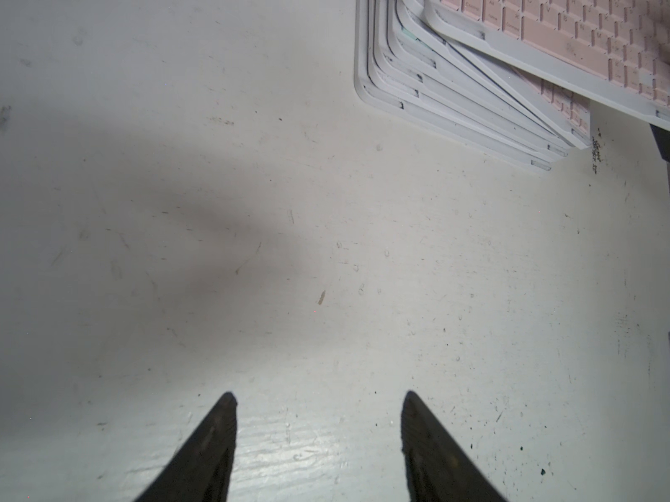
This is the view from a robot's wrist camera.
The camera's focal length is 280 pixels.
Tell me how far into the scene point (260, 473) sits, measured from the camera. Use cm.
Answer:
13.8 cm
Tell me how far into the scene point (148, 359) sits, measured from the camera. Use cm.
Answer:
11.5 cm
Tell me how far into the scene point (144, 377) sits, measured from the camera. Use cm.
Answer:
11.4 cm
